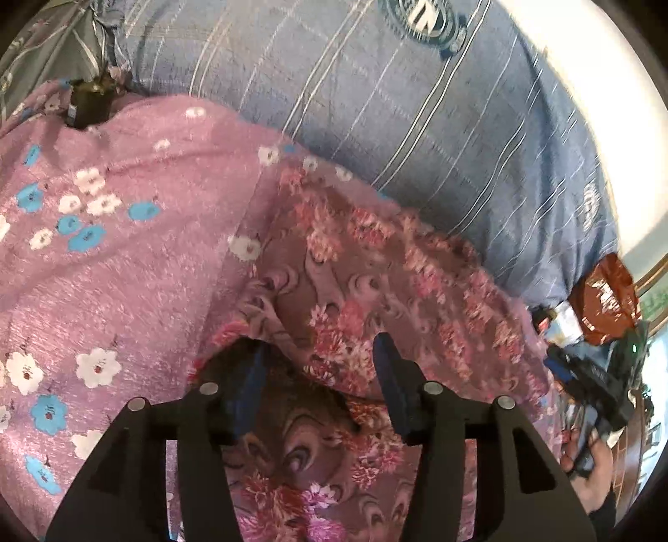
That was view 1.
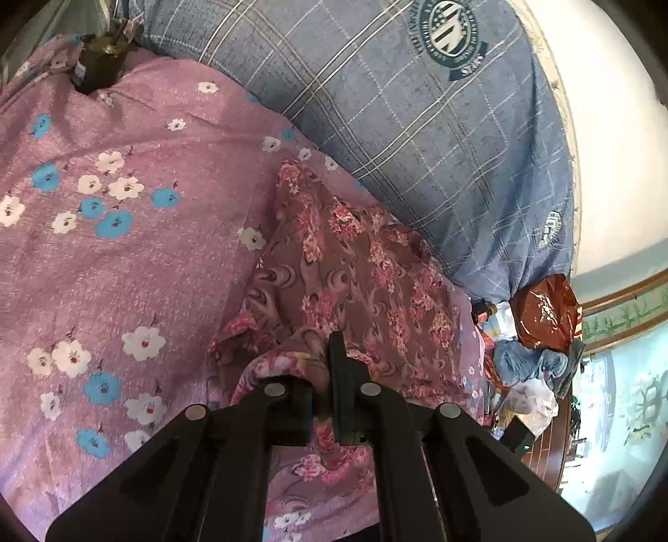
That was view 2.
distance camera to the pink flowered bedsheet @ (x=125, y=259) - 136 mm.
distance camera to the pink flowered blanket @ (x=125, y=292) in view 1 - 112 mm.
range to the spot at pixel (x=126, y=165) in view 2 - 142 mm.
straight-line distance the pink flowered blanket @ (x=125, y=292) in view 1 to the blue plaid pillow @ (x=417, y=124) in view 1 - 346 mm.
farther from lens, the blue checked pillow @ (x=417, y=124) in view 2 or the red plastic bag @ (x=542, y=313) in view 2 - The red plastic bag.
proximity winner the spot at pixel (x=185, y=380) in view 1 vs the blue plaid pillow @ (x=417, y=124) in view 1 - The spot at pixel (x=185, y=380) in view 1.
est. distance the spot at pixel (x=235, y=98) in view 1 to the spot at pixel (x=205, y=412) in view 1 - 329 mm.
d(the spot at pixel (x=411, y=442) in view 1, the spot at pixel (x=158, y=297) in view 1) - 140 mm.
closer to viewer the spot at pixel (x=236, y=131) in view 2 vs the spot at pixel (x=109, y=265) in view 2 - The spot at pixel (x=109, y=265) in view 2.
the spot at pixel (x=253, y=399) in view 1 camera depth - 80 mm.
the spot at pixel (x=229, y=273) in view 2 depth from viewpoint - 189 mm.
